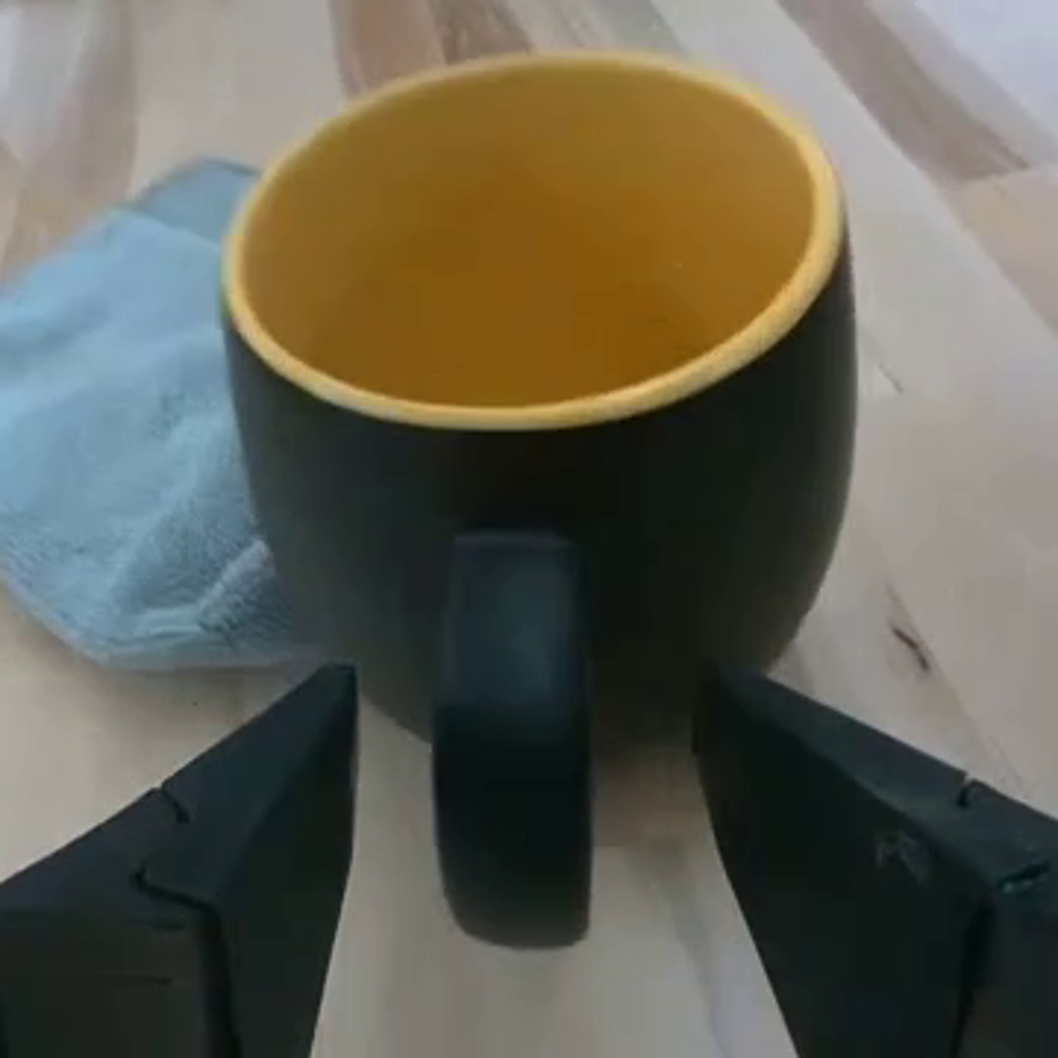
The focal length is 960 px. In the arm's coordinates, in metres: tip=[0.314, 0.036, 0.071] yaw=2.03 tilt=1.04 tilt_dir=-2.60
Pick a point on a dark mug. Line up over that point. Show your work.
Dark mug: pixel (551, 442)
Spot straight below the gripper: (528, 700)
Gap right in the picture ≈ 0.005 m
Gap up in the picture ≈ 0.023 m
Picture right, in the arm's axes = (cos(yaw), sin(yaw)) = (cos(2.03), sin(2.03)) = (-0.443, 0.896)
Picture up, in the arm's axes = (-sin(yaw), cos(yaw)) = (-0.896, -0.443)
Move = gap right * picture right + gap up * picture up = 0.005 * (-0.443, 0.896) + 0.023 * (-0.896, -0.443) = (-0.023, -0.006) m
Target = tip + move = (0.314, 0.036) + (-0.023, -0.006) = (0.291, 0.030) m
Length of the move = sqrt((-0.023)^2 + (-0.006)^2) = 0.024 m
Lined up before the move (within 0.02 m)? 0.024 >= 0.02, so no
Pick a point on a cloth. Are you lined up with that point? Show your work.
Cloth: pixel (66, 442)
Spot straight below the gripper: (528, 700)
Gap right in the picture ≈ -0.117 m
Gap up in the picture ≈ 0.120 m
Picture right, in the arm's axes = (cos(yaw), sin(yaw)) = (cos(2.03), sin(2.03)) = (-0.443, 0.896)
Picture up, in the arm's axes = (-sin(yaw), cos(yaw)) = (-0.896, -0.443)
Move = gap right * picture right + gap up * picture up = -0.117 * (-0.443, 0.896) + 0.120 * (-0.896, -0.443) = (-0.056, -0.158) m
Target = tip + move = (0.314, 0.036) + (-0.056, -0.158) = (0.258, -0.122) m
Length of the move = sqrt((-0.056)^2 + (-0.158)^2) = 0.168 m
Lined up (within 0.02 m)? 0.168 >= 0.02, so no
